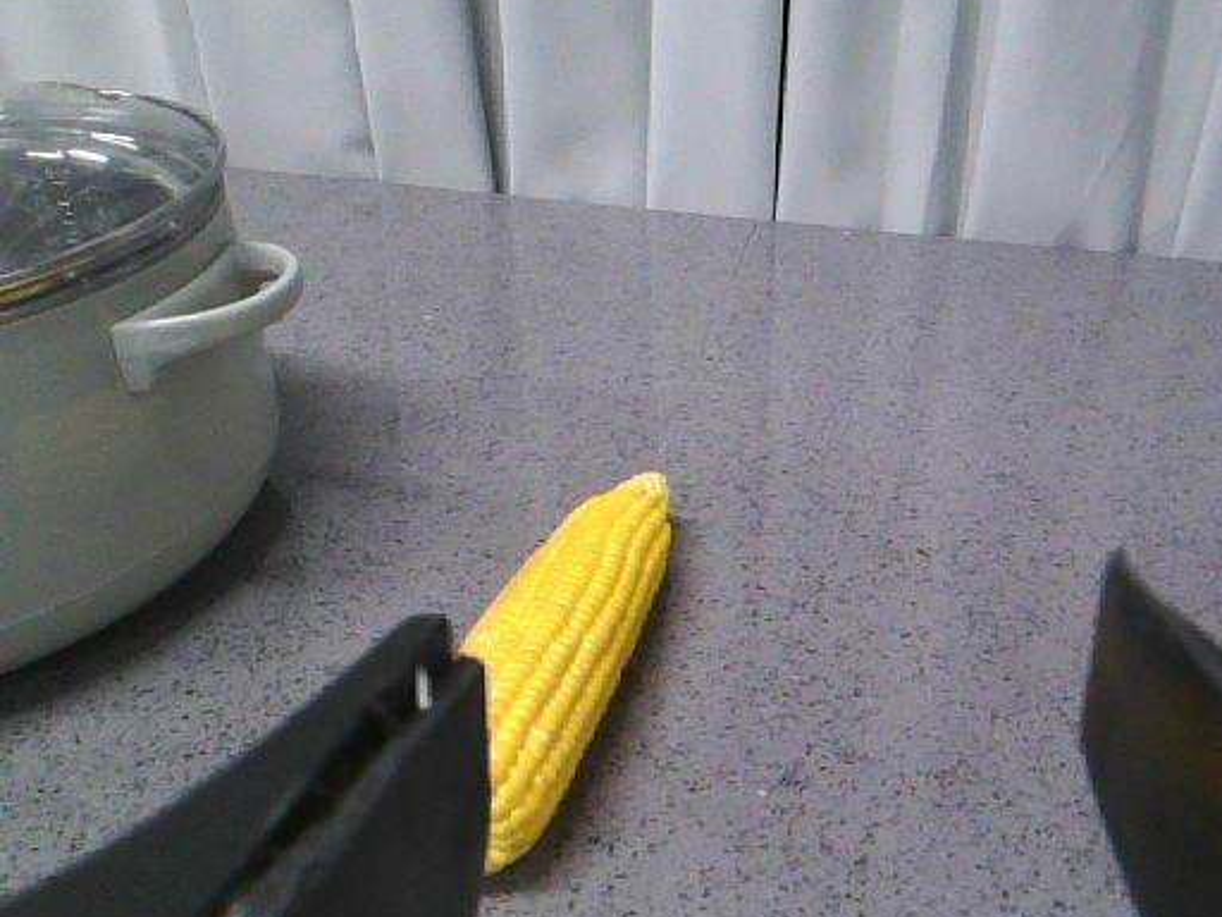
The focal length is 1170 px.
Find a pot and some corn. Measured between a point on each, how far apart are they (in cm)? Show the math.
Pot: at (134, 299), depth ≈ 37.3 cm
Corn: at (554, 641), depth ≈ 36.4 cm
Difference across the image ≈ 17.0 cm
Depth difference = 37.3 - 36.4 = 0.9 cm
Straight-line distance = √(difference across the image² + depth difference²) = √(17.0² + 0.9²) = 17.0 cm
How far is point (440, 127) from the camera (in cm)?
81.3
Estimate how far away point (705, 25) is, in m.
0.751
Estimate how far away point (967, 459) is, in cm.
54.8
